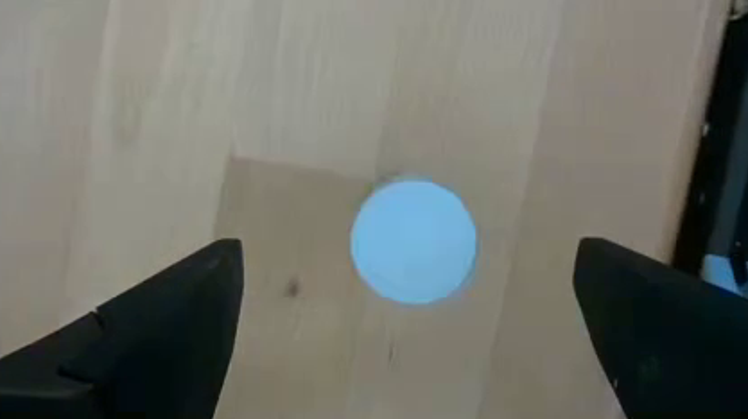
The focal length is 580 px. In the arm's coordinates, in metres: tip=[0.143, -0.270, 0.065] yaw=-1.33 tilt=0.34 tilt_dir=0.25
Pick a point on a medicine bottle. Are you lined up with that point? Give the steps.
Medicine bottle: pixel (413, 237)
Where the gripper would land: (400, 257)
Error right in the image ≈ 0.002 m
Error up in the image ≈ 0.005 m
Image right, in the arm's axes = (cos(yaw), sin(yaw)) = (cos(-1.33), sin(-1.33)) = (0.238, -0.971)
Image up, in the arm's axes = (-sin(yaw), cos(yaw)) = (0.971, 0.238)
Move = error right × image right + error up × image up = 0.002 × (0.238, -0.971) + 0.005 × (0.971, 0.238) = (0.005, -0.001) m
New position = tip + move = (0.143, -0.270) + (0.005, -0.001) = (0.148, -0.271) m
Length of the move = √(0.005² + (-0.001)²) = 0.005 m
Lined up (within 0.02 m)? 0.005 < 0.02, so yes
